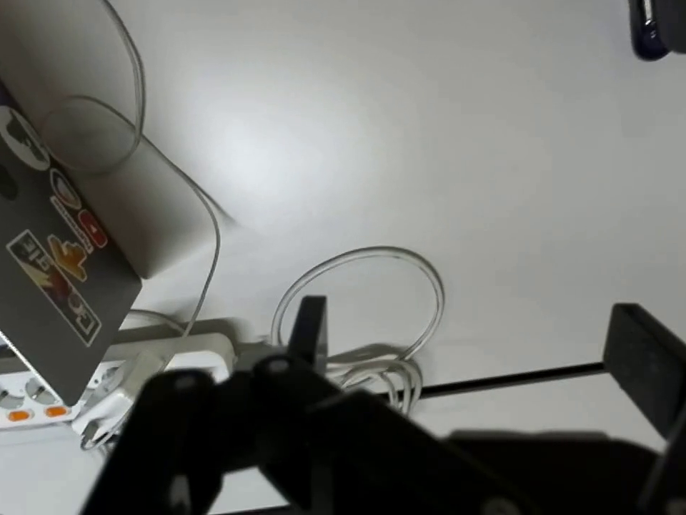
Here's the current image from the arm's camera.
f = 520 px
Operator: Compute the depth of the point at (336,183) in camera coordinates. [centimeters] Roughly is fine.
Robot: 53 cm
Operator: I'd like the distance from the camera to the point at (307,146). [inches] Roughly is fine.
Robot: 20 in
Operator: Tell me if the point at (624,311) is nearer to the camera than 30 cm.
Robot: yes
